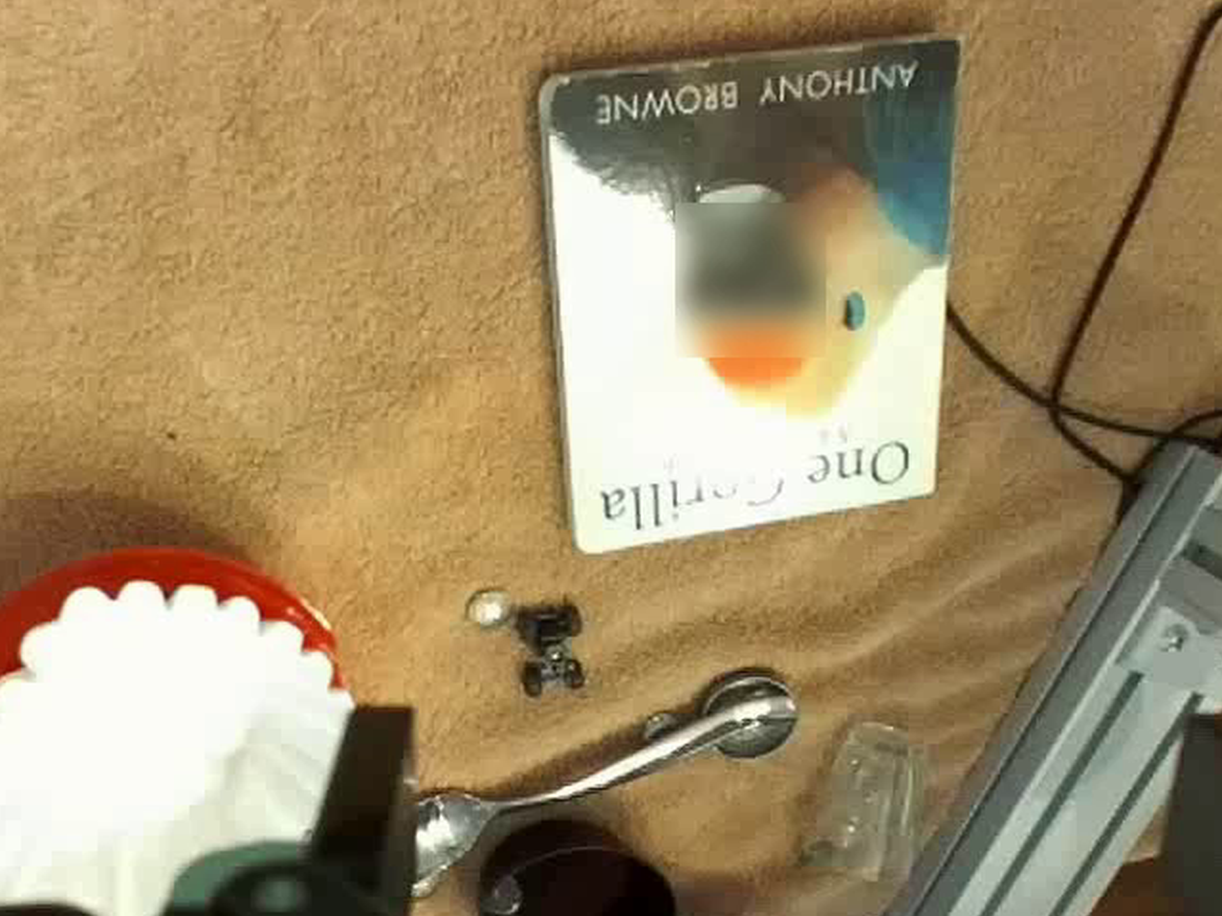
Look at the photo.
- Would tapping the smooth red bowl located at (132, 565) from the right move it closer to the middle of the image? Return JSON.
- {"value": "no"}
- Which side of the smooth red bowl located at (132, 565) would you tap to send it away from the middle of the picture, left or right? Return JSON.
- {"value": "right"}
